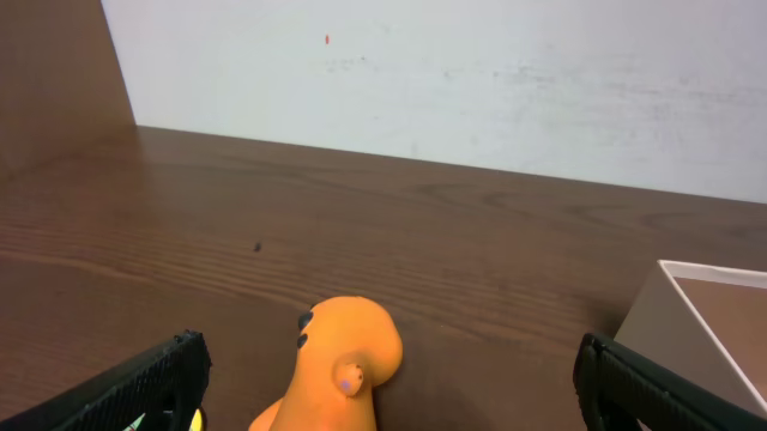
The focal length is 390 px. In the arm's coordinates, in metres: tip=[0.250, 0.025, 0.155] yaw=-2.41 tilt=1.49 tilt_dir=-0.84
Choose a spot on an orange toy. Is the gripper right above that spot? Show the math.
Orange toy: pixel (350, 343)
Where the gripper would land: below the image
Gap right in the image ≈ -0.014 m
Gap up in the image ≈ 0.096 m
Image right, in the arm's axes = (cos(yaw), sin(yaw)) = (cos(-2.41), sin(-2.41)) = (-0.744, -0.668)
Image up, in the arm's axes = (-sin(yaw), cos(yaw)) = (0.668, -0.744)
Move = gap right × image right + gap up × image up = -0.014 × (-0.744, -0.668) + 0.096 × (0.668, -0.744) = (0.075, -0.062) m
Target = tip + move = (0.250, 0.025) + (0.075, -0.062) = (0.325, -0.037) m
Distance to move = √(0.075² + (-0.062)²) = 0.097 m
Lined up (within 0.02 m)? 0.097 ≥ 0.02, so no
